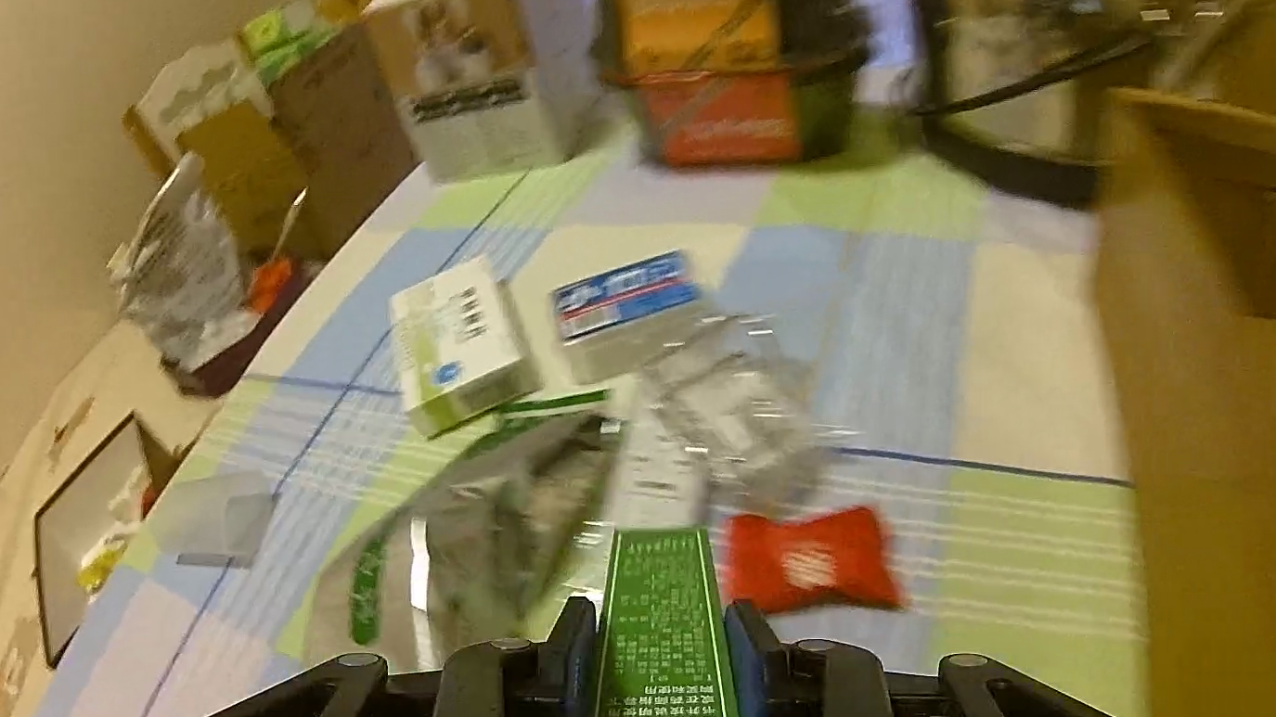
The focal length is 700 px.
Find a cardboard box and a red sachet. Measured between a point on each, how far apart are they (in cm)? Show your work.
Cardboard box: pixel (479, 44), depth ≈ 46.1 cm
Red sachet: pixel (783, 567), depth ≈ 26.2 cm
Offset in the image plane ≈ 40.6 cm
Depth offset = 46.1 − 26.2 = 19.9 cm
Total distance = √(offset in the image plane² + depth offset²) = √(40.6² + 19.9²) = 45.2 cm
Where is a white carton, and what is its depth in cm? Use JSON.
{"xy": [464, 362], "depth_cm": 36.9}
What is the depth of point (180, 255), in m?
0.947
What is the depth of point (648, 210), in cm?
47.3
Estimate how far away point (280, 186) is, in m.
1.030
